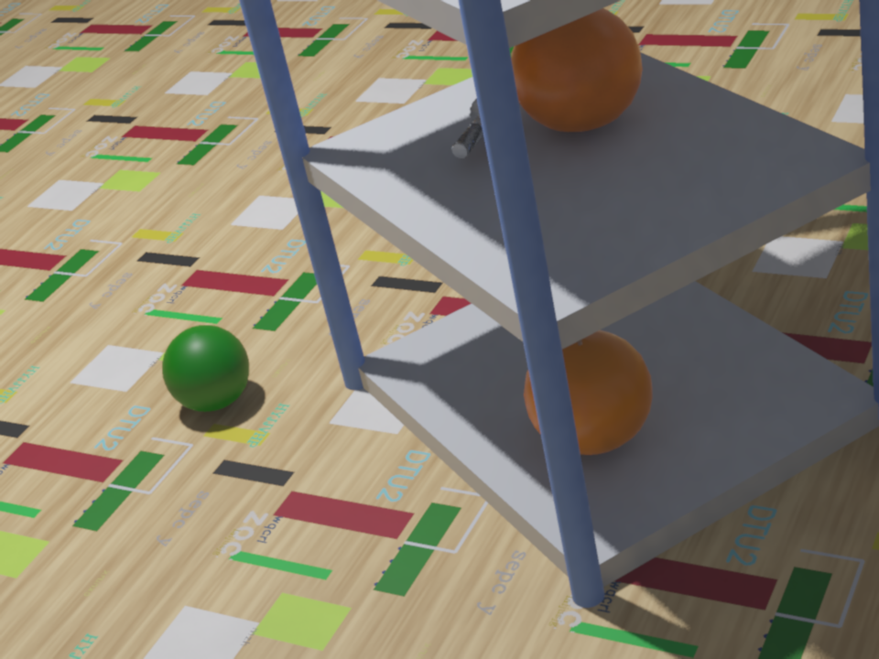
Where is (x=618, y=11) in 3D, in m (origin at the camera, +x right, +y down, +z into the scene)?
(0.167, -0.296, 1.420)

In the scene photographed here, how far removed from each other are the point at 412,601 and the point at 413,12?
32.1 centimetres

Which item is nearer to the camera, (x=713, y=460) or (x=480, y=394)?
(x=713, y=460)

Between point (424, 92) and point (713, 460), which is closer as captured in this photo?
point (713, 460)

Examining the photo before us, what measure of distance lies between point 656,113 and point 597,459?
7.79 inches

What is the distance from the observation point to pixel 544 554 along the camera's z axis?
0.83 m

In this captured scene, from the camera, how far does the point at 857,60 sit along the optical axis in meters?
1.25

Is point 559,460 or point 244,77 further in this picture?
point 244,77

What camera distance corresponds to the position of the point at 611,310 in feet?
2.38

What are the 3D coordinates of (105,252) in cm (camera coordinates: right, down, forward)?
(-26.6, -6.2, 121.6)

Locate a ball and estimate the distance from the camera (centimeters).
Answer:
(205, 368), 96.8 centimeters

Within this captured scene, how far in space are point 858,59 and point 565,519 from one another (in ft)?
2.11

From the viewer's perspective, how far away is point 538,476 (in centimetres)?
86.1

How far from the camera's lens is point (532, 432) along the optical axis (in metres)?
0.90

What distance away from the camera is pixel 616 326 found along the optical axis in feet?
3.18

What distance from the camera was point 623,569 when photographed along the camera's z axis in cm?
80.5

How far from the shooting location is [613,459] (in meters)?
0.86

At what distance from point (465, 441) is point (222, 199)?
0.44 m
